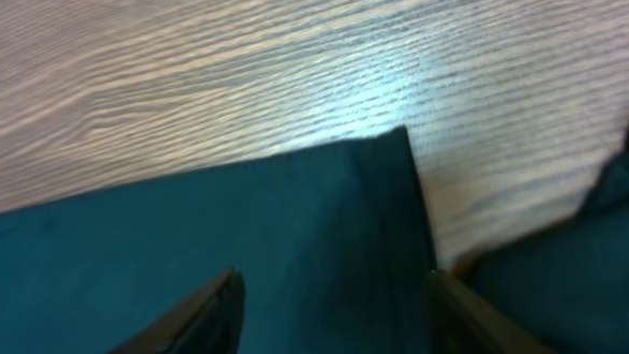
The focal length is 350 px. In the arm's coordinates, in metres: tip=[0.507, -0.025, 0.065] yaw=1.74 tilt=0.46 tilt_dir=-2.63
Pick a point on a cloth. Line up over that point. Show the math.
Cloth: pixel (305, 218)
Going straight down, the gripper lands at: (356, 236)
Error right in the image: about -0.025 m
Error up in the image: about 0.007 m
Image right, in the arm's axes = (cos(yaw), sin(yaw)) = (cos(1.74), sin(1.74)) = (-0.168, 0.986)
Image up, in the arm's axes = (-sin(yaw), cos(yaw)) = (-0.986, -0.168)
Move = error right * image right + error up * image up = -0.025 * (-0.168, 0.986) + 0.007 * (-0.986, -0.168) = (-0.003, -0.026) m
New position = tip + move = (0.507, -0.025) + (-0.003, -0.026) = (0.504, -0.051) m
Length of the move = sqrt((-0.003)^2 + (-0.026)^2) = 0.026 m
Already lined up (within 0.02 m)? 0.026 >= 0.02, so no
